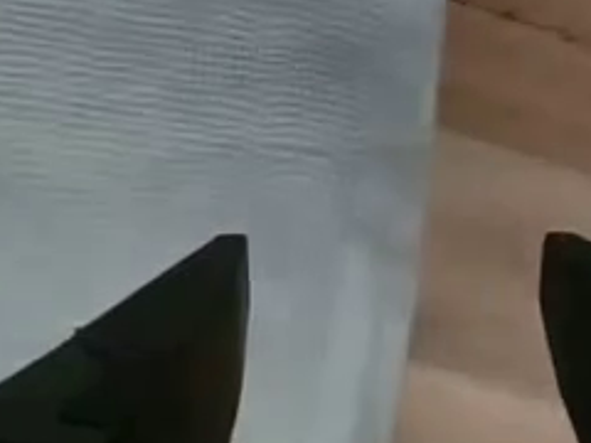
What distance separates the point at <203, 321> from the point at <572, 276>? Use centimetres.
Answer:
4.3
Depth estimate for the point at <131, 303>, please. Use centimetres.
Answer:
8.2
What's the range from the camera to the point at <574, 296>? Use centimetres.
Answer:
9.3
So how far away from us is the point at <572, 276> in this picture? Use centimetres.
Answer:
9.3
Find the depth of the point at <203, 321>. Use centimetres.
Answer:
8.0
